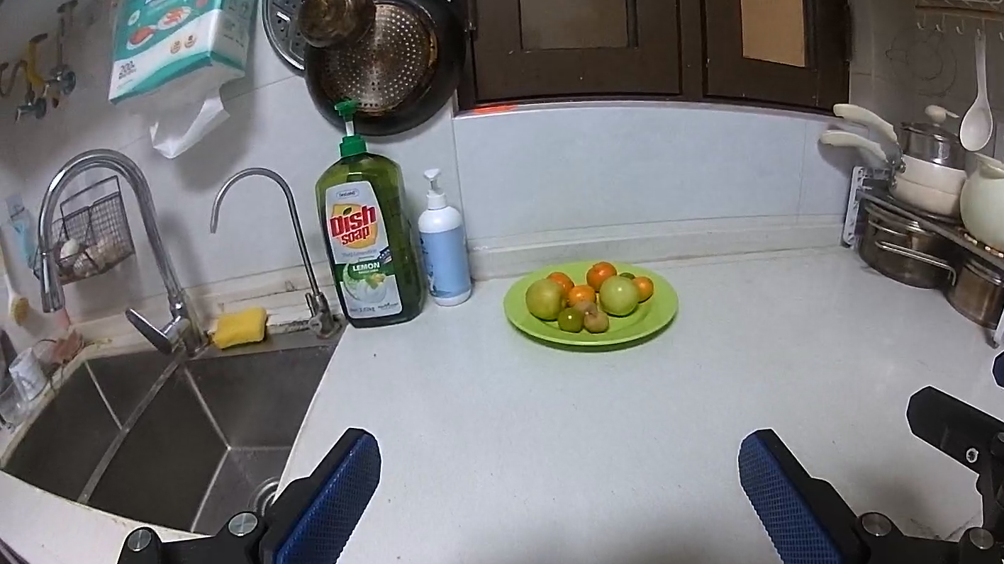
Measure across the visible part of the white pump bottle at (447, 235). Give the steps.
Physical size ~ 6.0 cm
Edge pixels: (420, 240), (465, 233)
Size in pixels = sqrt((465 - 420)**2 + (240 - 233)**2) = 46 px
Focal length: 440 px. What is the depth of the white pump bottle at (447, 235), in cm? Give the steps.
Distance from the camera = focal length * physical size / size in pixels = 440 * 6.0 / 46 = 57.4 cm
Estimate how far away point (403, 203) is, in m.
0.520
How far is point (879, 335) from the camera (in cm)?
47.0
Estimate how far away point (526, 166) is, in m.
0.613
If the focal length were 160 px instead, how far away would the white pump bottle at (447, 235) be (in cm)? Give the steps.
Distance from the camera = focal length * physical size / size in pixels = 160 * 6.0 / 46 = 20.9 cm
